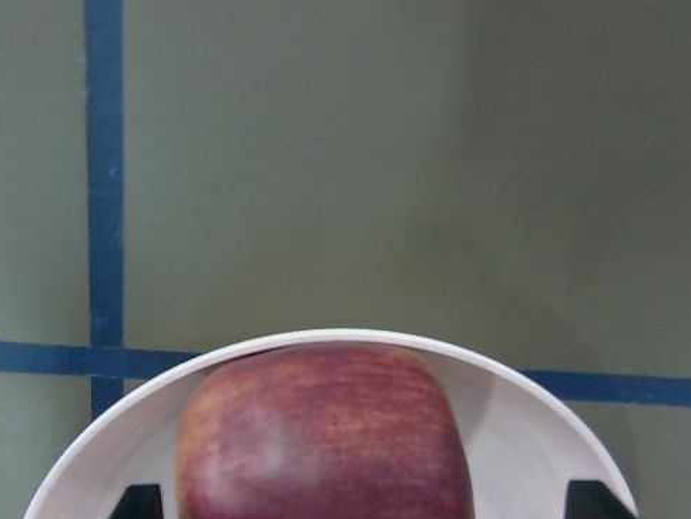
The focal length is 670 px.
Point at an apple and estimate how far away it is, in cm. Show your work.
Pixel: (325, 498)
Opposite edges: (179, 506), (468, 482)
Apparent span = √((468 - 179)² + (506 - 482)²) = 290 px
Physical span ≈ 6.4 cm
Depth = focal length × physical span / apparent span = 670 × 6.4 / 290 = 14.8 cm
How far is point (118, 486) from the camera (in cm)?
20.1
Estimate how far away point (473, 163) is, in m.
0.190
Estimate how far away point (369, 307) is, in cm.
20.2
